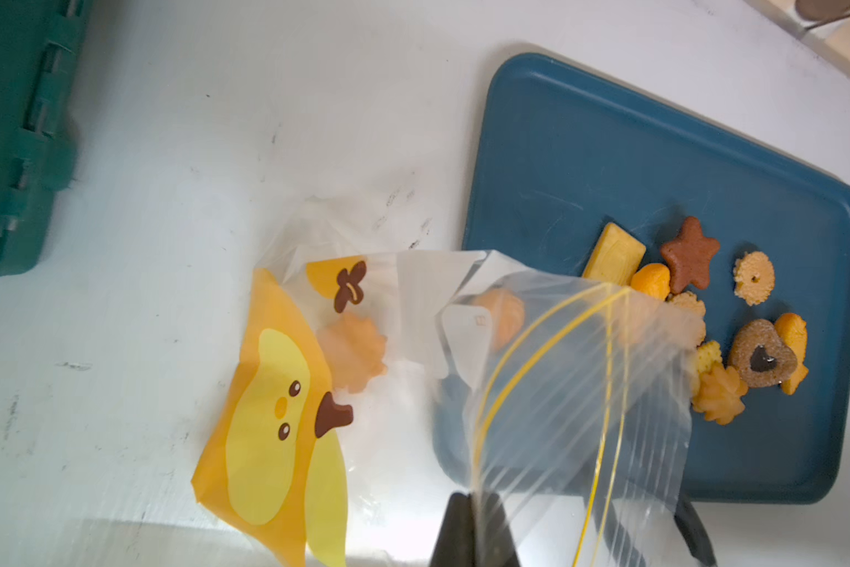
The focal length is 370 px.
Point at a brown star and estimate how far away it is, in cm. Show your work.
Location: (689, 253)
Edges: (683, 222), (700, 288)
Span in the image = sqrt((700 - 683)^2 + (288 - 222)^2) = 68 px
Actual span: about 4.7 cm
Distance = focal length * actual span / span in the image = 370 * 4.7 / 68 = 25.6 cm
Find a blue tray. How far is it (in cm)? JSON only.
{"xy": [589, 155], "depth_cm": 26.3}
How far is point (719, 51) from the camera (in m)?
0.299
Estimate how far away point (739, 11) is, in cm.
30.4
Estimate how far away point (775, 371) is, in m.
0.289
